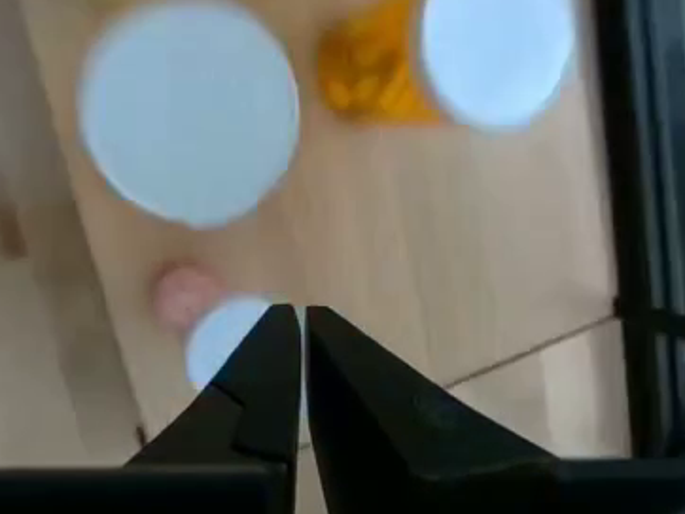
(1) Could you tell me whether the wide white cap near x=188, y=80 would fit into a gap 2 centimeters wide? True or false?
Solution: False
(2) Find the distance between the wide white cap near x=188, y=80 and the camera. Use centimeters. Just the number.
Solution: 12.2
